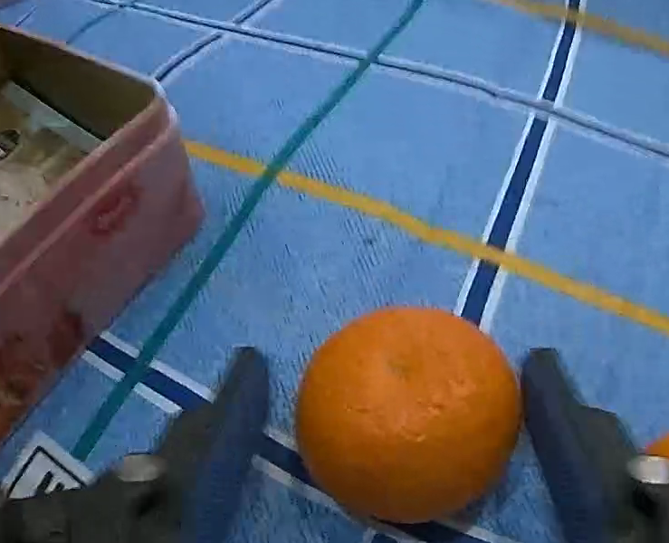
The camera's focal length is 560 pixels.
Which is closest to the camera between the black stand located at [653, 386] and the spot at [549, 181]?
Not visible
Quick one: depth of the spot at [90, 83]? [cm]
16.8 cm
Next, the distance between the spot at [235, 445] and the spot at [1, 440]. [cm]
7.9 cm
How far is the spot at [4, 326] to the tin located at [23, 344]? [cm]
0.9 cm
